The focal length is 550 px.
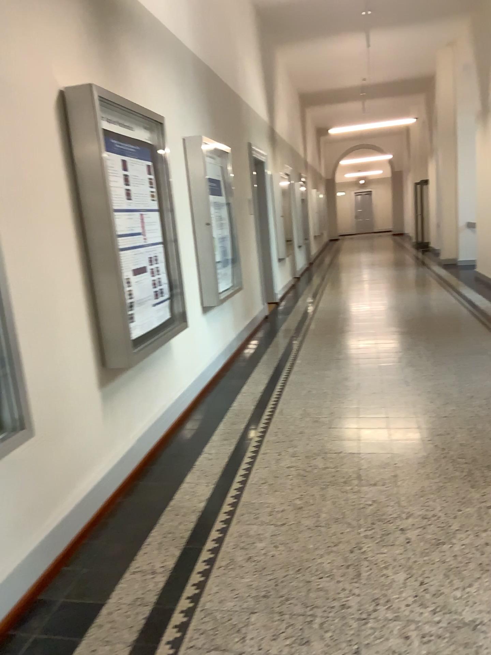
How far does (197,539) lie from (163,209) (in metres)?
2.28

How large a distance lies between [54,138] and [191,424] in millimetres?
2251

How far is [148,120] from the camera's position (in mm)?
3654

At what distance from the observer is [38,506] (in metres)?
2.39

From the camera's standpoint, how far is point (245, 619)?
2.04m

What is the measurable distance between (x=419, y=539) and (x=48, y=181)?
7.82 feet

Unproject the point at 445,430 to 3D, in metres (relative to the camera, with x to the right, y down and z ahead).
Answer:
(1.29, 0.68, 3.54)

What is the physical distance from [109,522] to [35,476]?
1.94 feet

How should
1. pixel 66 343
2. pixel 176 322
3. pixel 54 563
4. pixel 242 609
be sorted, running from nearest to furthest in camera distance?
pixel 242 609
pixel 54 563
pixel 66 343
pixel 176 322

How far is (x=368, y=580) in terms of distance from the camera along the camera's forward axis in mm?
2195

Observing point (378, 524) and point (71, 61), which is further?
point (71, 61)

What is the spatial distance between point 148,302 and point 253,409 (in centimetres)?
126

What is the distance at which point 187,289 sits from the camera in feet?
14.4

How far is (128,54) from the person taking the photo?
3613 mm

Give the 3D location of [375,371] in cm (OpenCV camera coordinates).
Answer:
(116, 41, 490)

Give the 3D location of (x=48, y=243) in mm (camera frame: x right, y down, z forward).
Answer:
(-936, -390, 2580)

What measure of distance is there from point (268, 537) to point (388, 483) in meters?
0.79

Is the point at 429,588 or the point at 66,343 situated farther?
the point at 66,343

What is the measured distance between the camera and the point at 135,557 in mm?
2477

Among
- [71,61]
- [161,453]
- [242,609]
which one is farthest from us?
[161,453]

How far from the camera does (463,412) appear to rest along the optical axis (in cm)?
380

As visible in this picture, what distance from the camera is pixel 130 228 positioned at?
131 inches

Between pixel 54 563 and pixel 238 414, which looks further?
pixel 238 414
